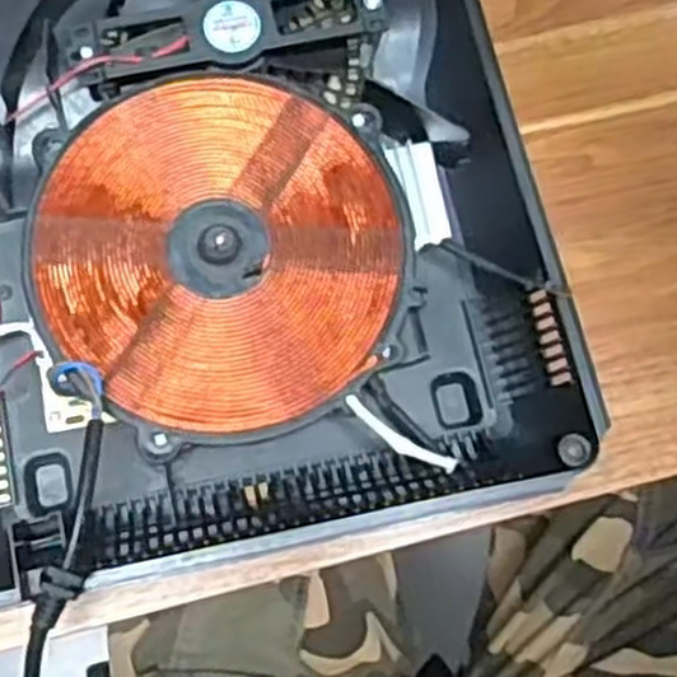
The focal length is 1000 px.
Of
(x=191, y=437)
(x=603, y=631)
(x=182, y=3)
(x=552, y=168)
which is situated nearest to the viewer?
(x=191, y=437)

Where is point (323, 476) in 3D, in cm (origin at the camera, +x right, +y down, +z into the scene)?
(-0.7, 6.0, 43.9)

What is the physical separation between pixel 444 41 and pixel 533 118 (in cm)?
6.1

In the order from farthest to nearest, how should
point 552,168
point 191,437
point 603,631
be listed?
1. point 603,631
2. point 552,168
3. point 191,437

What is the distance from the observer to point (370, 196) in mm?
424

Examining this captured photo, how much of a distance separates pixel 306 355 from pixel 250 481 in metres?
0.064

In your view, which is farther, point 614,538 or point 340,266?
point 614,538

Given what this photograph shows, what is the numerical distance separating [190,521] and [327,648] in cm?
21.0

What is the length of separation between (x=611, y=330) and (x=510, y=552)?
229 millimetres

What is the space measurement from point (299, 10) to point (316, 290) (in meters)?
0.152

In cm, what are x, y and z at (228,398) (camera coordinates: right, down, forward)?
(-4.4, 2.4, 40.2)

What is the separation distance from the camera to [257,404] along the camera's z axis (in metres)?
0.404

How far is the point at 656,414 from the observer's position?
18.57 inches

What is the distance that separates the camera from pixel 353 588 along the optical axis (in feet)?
2.040

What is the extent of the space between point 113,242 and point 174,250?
2.6 centimetres

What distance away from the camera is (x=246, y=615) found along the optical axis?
592 millimetres

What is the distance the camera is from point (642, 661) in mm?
561

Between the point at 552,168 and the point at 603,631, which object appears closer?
the point at 552,168

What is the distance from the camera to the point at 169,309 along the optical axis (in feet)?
1.339

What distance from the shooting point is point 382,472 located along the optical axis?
0.439 m

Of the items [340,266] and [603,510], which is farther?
[603,510]

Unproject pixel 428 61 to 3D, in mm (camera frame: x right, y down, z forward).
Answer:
(42, -131, 475)

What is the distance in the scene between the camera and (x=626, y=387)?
47.4 cm
